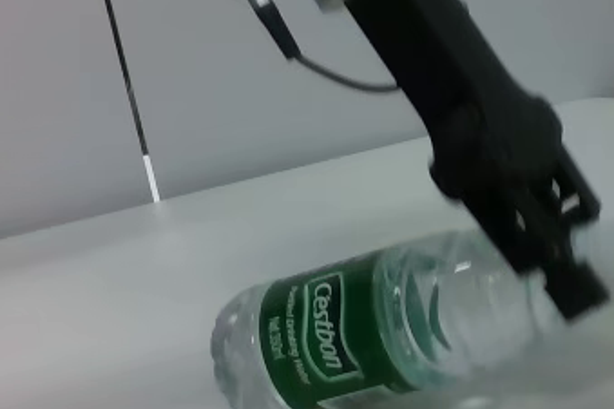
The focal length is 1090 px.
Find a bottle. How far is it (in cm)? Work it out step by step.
Pixel: (430, 313)
Edge pixels: (362, 255), (403, 392)
Apparent size = √((403 − 362)² + (392 − 255)²) = 143 px
Actual size ≈ 5.8 cm
Distance = focal length × actual size ÷ apparent size = 1090 × 5.8 ÷ 143 = 44.2 cm
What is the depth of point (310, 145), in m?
0.883
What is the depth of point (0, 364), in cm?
58.7
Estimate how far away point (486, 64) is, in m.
0.386
